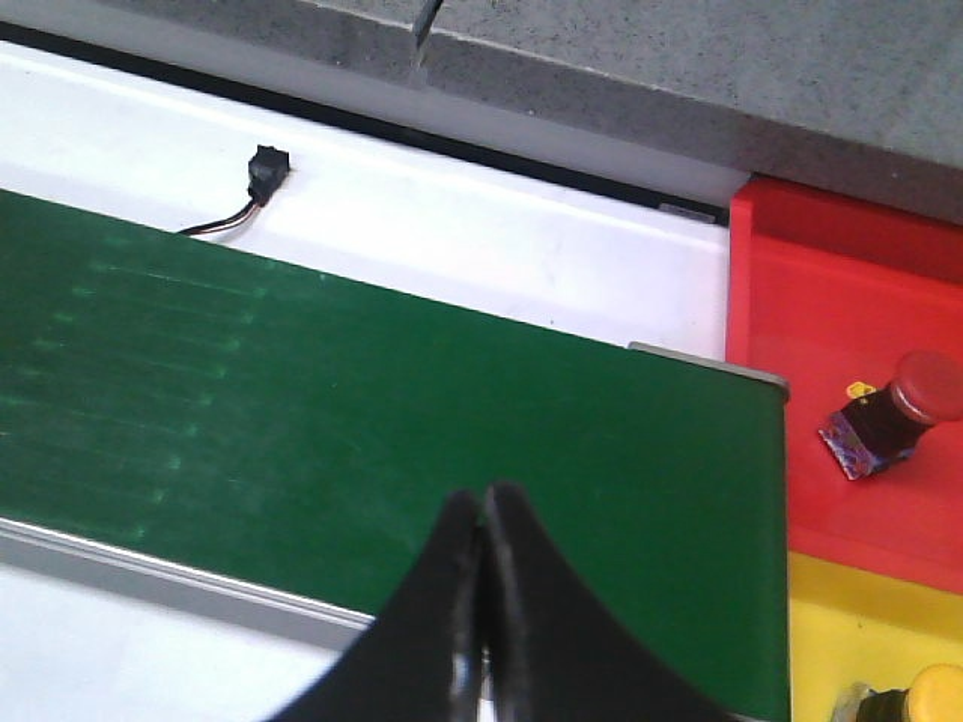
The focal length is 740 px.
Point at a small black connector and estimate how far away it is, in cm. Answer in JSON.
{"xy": [268, 166], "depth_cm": 47.0}
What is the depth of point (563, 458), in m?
0.315
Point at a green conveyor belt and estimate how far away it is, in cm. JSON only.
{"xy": [218, 409], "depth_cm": 30.7}
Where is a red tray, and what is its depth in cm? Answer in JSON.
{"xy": [844, 285], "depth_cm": 48.7}
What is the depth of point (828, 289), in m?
0.483
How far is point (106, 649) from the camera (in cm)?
31.5
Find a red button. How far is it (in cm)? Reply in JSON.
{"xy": [927, 382], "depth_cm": 35.3}
